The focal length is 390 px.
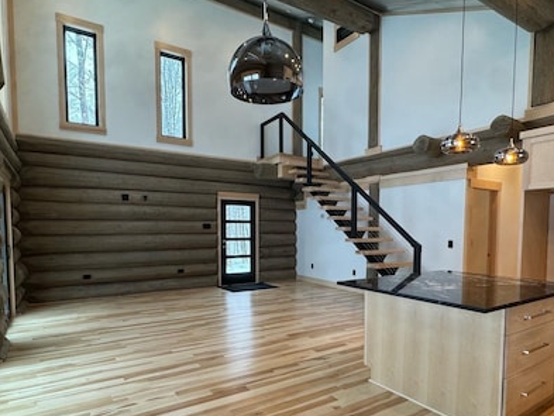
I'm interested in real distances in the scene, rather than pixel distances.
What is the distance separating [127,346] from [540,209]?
510cm

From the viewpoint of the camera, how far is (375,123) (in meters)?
7.33

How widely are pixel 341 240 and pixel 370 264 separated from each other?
2023 mm

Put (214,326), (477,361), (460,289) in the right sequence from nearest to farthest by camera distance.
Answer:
(477,361)
(460,289)
(214,326)

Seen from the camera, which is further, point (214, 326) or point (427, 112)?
point (427, 112)

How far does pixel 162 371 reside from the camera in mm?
3468

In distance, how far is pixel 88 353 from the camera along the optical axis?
404 centimetres

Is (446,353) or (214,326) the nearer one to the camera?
(446,353)

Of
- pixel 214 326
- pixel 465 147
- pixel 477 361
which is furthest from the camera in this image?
pixel 214 326

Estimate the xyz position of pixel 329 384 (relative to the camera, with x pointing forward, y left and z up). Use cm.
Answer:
(312, -45, -149)

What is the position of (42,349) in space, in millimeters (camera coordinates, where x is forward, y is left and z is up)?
(4191, 2464, -1517)

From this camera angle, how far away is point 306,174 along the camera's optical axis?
781cm

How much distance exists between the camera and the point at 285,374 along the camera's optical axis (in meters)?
3.35

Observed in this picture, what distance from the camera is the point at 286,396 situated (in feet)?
9.51

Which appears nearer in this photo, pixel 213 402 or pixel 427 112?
pixel 213 402

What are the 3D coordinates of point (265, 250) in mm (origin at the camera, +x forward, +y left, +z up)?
(9020, 224, -1018)

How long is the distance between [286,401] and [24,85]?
660cm

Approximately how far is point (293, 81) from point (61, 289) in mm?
6158

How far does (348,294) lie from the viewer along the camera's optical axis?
288 inches

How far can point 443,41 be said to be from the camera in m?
6.16

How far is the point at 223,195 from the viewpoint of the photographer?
338 inches

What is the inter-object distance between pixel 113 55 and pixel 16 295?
438cm

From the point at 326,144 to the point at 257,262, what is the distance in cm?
304
